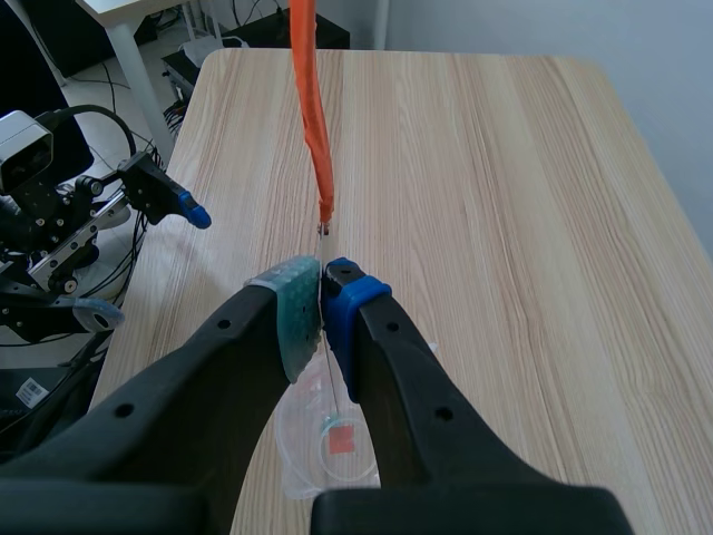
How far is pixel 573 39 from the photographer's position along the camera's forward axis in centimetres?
80.5

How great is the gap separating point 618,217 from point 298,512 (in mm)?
458

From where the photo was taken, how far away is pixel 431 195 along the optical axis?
50.7cm

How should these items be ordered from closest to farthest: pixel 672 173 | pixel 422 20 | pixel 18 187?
pixel 18 187 < pixel 672 173 < pixel 422 20

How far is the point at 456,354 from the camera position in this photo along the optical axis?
39.8cm

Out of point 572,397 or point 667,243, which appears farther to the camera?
point 667,243

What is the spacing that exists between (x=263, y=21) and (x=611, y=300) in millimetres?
1507

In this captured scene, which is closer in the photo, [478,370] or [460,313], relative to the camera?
[478,370]

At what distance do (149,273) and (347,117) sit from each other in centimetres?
31.6

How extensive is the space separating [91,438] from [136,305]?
1.300 feet

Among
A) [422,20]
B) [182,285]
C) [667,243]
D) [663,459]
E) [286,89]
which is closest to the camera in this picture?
[663,459]

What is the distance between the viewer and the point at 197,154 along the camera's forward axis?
0.528m

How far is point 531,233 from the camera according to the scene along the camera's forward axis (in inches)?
19.03

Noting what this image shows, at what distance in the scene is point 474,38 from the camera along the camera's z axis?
111.0cm

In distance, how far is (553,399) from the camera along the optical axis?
1.241ft

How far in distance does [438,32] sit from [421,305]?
1.126 m

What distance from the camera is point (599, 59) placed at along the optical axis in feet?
2.479

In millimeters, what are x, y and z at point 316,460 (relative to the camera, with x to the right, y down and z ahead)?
(-37, 154, 342)

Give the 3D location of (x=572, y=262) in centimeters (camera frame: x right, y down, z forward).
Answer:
(22.3, -0.3, 46.3)

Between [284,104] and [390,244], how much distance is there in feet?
0.881

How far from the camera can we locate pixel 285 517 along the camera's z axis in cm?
31.9

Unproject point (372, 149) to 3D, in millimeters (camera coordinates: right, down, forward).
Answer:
(11, -144, 545)

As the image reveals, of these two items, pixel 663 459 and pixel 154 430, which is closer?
pixel 154 430
